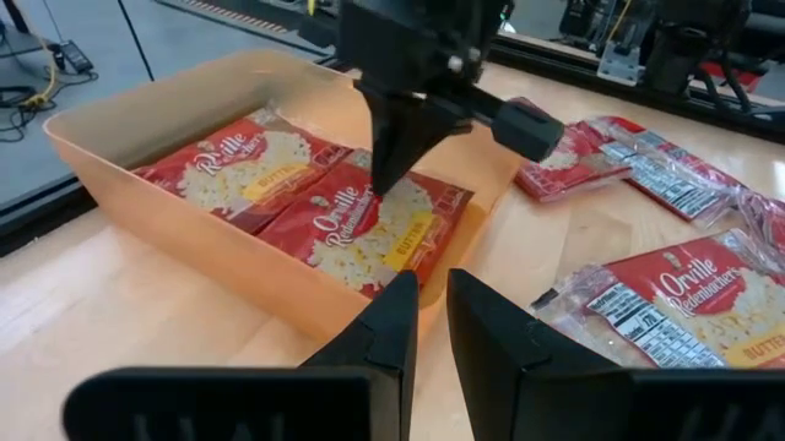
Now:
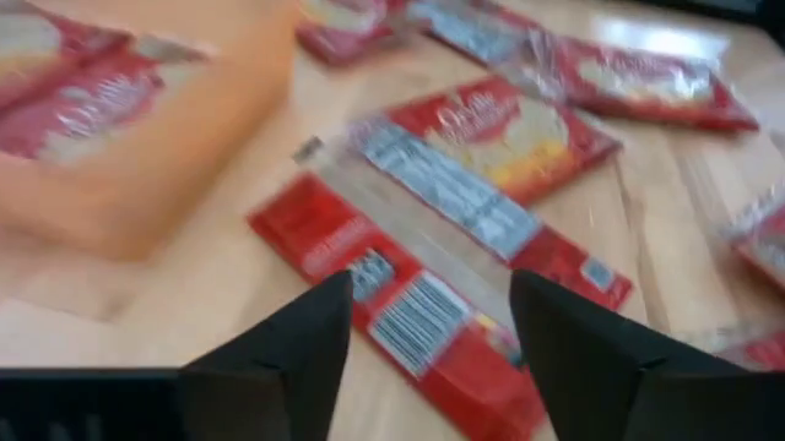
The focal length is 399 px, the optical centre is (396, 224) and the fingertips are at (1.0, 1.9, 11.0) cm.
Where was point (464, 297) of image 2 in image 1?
out of view
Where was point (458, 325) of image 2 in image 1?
out of view
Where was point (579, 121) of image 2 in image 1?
out of view
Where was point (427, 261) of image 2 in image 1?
out of view
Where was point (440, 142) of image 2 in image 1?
[669, 310]
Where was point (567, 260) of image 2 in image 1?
out of view
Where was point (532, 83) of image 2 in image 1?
[751, 254]
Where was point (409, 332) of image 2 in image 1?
out of view
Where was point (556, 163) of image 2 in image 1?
out of view
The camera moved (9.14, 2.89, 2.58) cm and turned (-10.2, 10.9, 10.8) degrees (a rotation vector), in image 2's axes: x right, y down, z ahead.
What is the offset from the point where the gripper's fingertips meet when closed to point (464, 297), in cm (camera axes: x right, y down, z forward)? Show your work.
In image 1: out of view, so can't triangulate
Estimated depth ≈ 16.6 cm
Right of the camera = (x - centre x) * depth / focal length = (464 - 396) * 16.6 / 399 = 2.8 cm
Down from the camera = (y - centre y) * depth / focal length = (297 - 224) * 16.6 / 399 = 3.0 cm
From the fingertips = (right, down, depth) - fingertips = (2.8, 3.0, 16.6) - (1.0, 1.9, 11.0) = (1.8, 1.1, 5.6) cm
Between the fingers? no
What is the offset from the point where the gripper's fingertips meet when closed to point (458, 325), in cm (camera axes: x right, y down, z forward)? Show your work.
In image 1: out of view, so can't triangulate
Estimated depth ≈ 15.9 cm
Right of the camera = (x - centre x) * depth / focal length = (458 - 396) * 15.9 / 399 = 2.5 cm
Down from the camera = (y - centre y) * depth / focal length = (325 - 224) * 15.9 / 399 = 4.0 cm
From the fingertips = (right, down, depth) - fingertips = (2.5, 4.0, 15.9) - (1.0, 1.9, 11.0) = (1.5, 2.1, 4.9) cm
Between the fingers? no
